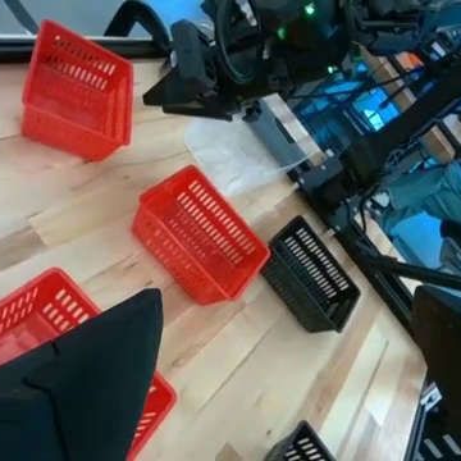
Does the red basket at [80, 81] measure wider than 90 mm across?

yes

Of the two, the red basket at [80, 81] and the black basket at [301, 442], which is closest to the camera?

The black basket is in front.

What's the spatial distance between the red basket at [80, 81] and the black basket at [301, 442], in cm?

Around 51.9 cm.

